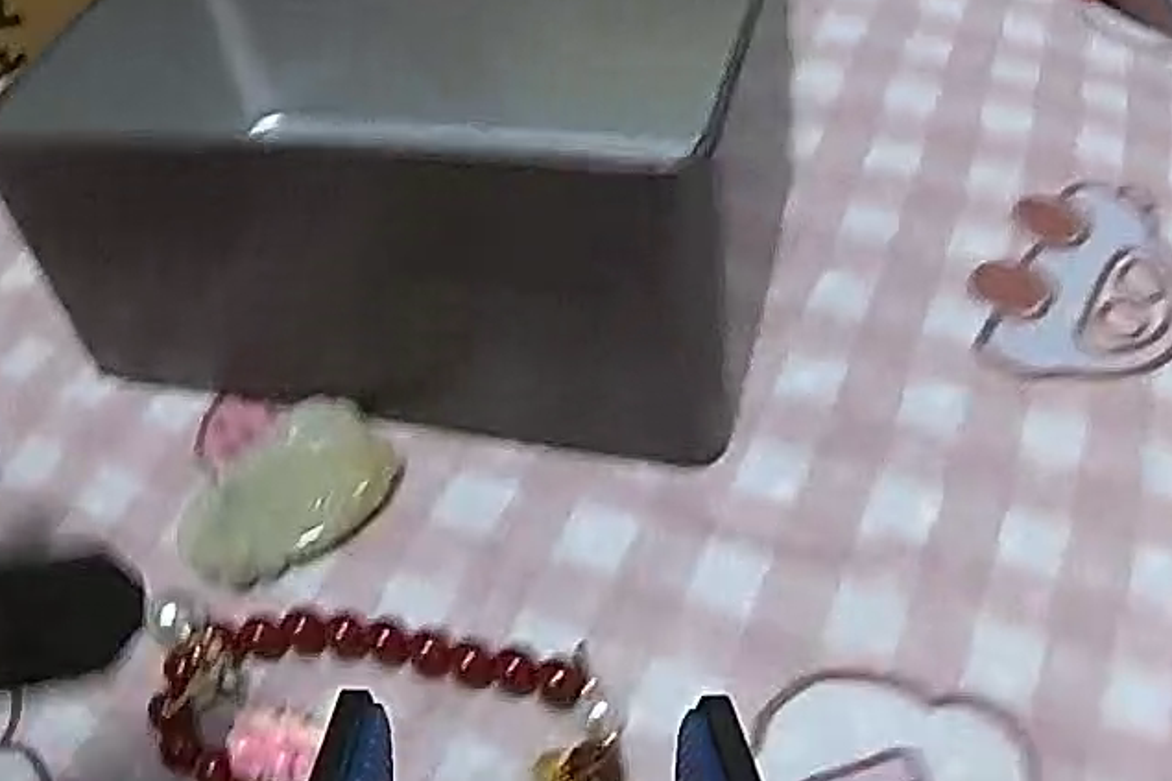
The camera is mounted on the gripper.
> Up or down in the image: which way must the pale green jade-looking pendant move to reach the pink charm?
down
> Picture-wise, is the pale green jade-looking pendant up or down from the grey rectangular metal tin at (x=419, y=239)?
down
